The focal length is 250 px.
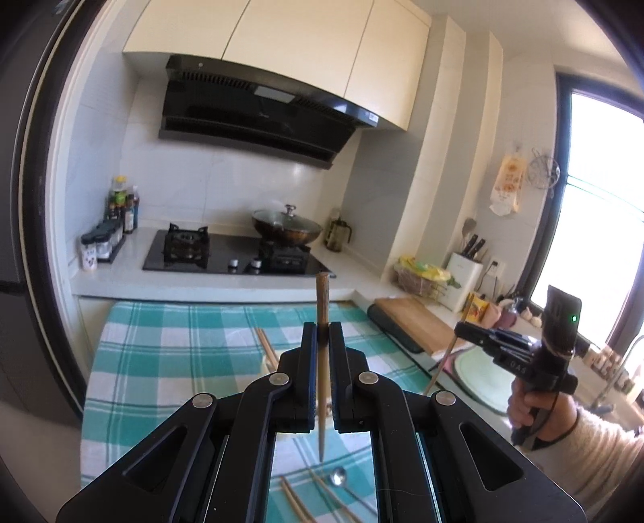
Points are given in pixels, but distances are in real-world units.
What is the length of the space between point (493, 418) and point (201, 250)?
3.598 ft

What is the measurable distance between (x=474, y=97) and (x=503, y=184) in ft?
1.55

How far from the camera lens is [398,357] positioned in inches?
28.11

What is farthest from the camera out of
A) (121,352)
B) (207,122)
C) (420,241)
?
(420,241)

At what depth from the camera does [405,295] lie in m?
1.05

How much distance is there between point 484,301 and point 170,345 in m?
1.18

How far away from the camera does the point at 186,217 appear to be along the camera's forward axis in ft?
3.58

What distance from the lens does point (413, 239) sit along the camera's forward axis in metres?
1.17

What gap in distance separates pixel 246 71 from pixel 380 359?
1045mm

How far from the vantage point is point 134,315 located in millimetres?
540

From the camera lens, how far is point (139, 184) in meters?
0.90

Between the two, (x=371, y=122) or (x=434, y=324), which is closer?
(x=434, y=324)

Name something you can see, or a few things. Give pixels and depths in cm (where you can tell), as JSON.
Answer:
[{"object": "soft checked cloth", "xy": [181, 354], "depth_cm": 49.4}, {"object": "dark brown wooden chopstick", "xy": [322, 305]}, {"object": "steel spoon", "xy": [338, 478], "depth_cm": 30.5}]

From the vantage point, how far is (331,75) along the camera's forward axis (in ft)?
2.48

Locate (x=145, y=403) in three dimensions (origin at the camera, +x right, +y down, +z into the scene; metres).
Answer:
(-0.335, 0.263, 0.336)

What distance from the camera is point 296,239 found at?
99.4cm

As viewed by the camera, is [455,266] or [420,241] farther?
[420,241]

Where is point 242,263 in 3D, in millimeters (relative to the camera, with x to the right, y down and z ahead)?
(-293, -10, 914)
